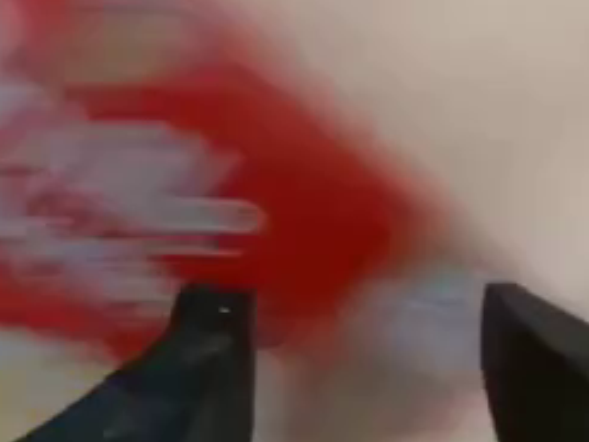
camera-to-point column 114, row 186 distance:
113 mm
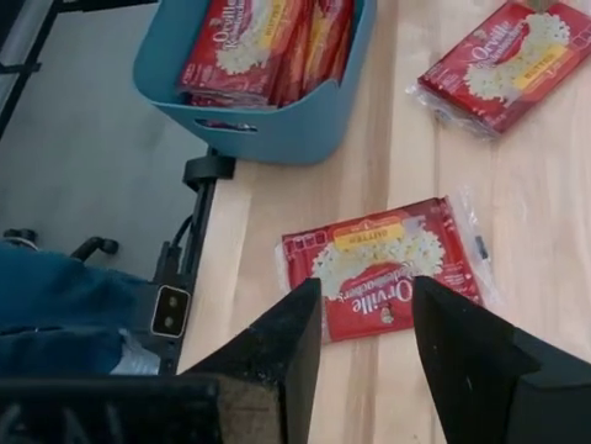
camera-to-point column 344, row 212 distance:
382 mm
